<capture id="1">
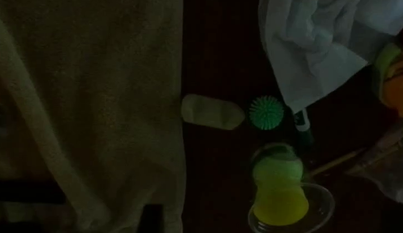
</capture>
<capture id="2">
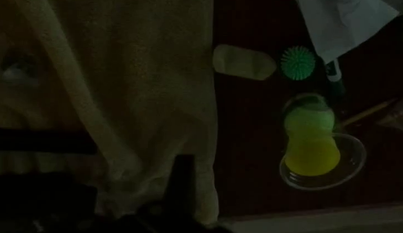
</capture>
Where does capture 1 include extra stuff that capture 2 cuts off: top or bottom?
Top
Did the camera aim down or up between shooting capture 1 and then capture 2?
Down
